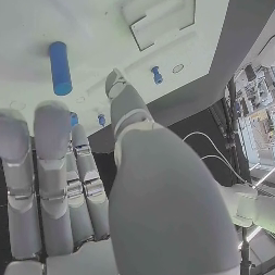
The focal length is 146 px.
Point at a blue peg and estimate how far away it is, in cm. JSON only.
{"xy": [61, 68], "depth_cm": 10.8}
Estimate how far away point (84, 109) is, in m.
0.265
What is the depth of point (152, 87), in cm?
27.3
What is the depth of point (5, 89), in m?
0.138
